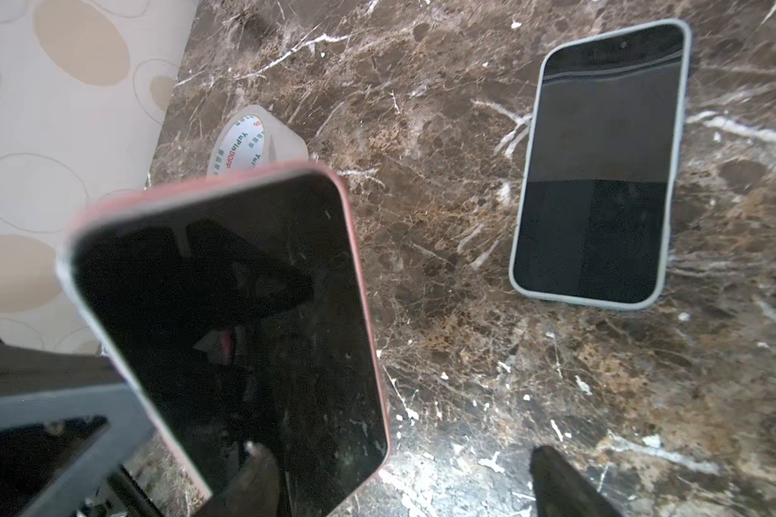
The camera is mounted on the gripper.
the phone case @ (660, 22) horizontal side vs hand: Right.
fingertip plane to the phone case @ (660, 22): 0.15 m.
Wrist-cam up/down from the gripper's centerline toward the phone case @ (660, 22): Up.
